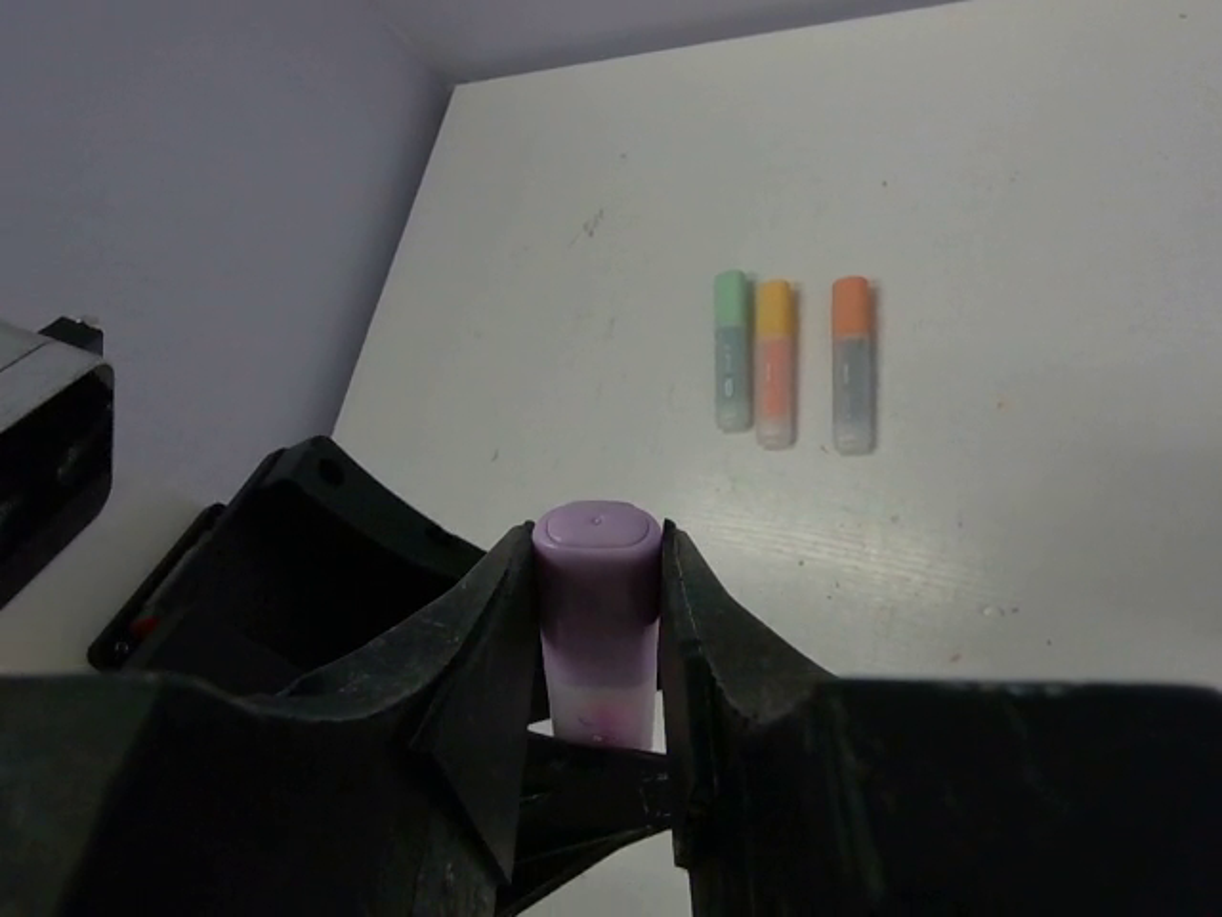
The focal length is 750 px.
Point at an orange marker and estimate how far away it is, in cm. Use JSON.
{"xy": [774, 297], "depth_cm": 52.0}
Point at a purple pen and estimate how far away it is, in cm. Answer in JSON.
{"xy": [596, 545], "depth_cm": 13.2}
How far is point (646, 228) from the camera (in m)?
0.619
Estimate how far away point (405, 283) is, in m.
0.756
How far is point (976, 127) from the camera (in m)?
0.498
